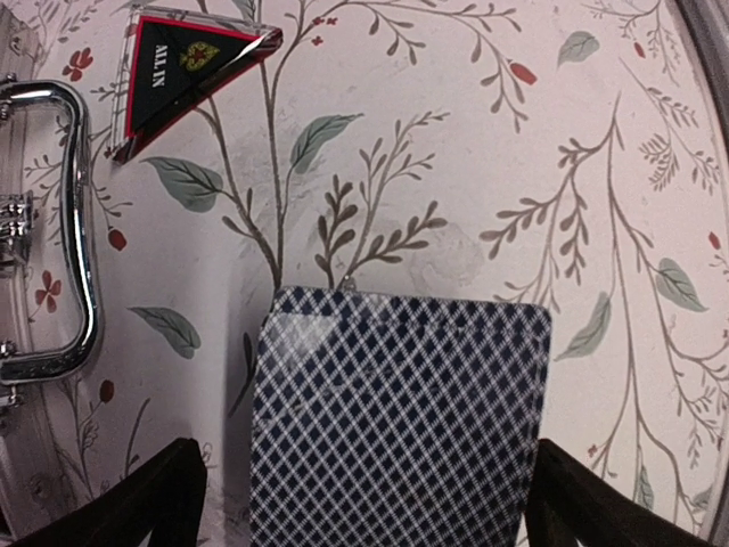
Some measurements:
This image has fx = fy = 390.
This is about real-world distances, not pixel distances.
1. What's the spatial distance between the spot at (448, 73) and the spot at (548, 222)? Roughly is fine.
Around 0.06 metres
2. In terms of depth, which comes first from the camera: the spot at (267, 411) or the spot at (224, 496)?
The spot at (267, 411)
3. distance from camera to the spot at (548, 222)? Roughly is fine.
Around 0.11 metres
